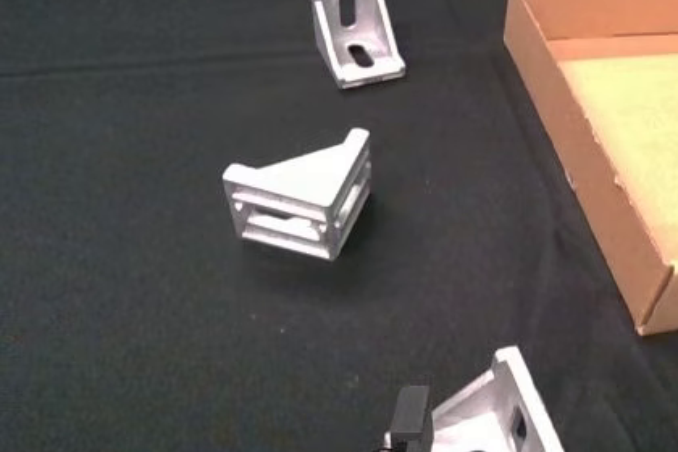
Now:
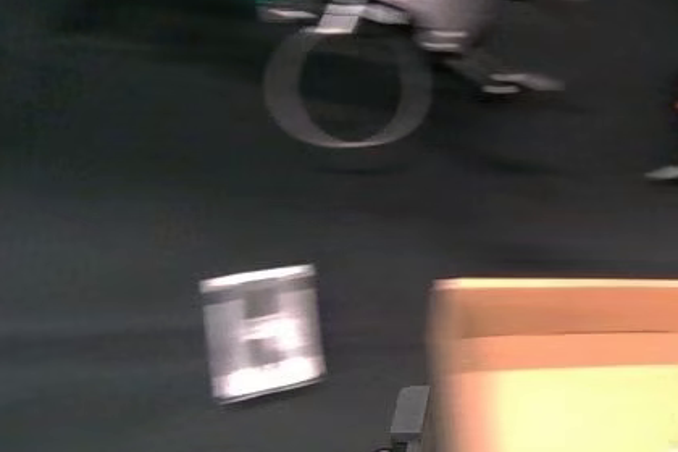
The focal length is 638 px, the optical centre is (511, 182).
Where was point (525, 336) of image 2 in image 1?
[585, 39]
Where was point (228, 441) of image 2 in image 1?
[350, 116]
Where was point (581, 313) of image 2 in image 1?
[634, 11]
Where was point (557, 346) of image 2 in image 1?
[615, 45]
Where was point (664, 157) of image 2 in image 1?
out of view
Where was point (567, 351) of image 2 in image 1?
[625, 47]
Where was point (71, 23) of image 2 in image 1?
out of view
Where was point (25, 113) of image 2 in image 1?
out of view
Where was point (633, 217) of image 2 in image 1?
out of view
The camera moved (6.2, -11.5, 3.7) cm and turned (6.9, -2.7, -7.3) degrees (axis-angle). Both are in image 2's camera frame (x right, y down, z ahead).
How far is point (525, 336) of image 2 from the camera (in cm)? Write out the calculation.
Same point in image 1: (585, 39)
Lens distortion: small
Corrected for the turn = (585, 39) rotated by (-6.9, 2.7, 7.3) degrees = (627, 129)
Disparity in y = 129 − 336 = -207 px
Pixels from centre = 129 − 182 = -53 px
Depth = (focal length × move down − pixels from centre × move ahead) ÷ disparity = (638 × (-11.5) − (-53) × 3.7) ÷ (-207) = (-7337 − (-196.1)) ÷ (-207) = -7140.9 ÷ (-207) = 34.5 cm
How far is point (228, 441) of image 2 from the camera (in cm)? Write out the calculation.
Same point in image 1: (350, 116)
Lens distortion: small
Corrected for the turn = (350, 116) rotated by (-6.9, 2.7, 7.3) degrees = (387, 176)
Disparity in y = 176 − 441 = -265 px
Pixels from centre = 176 − 182 = -6 px
Depth = (focal length × move down − pixels from centre × move ahead) ÷ disparity = (638 × (-11.5) − (-6) × 3.7) ÷ (-265) = (-7337 − (-22.2)) ÷ (-265) = -7314.8 ÷ (-265) = 27.6 cm
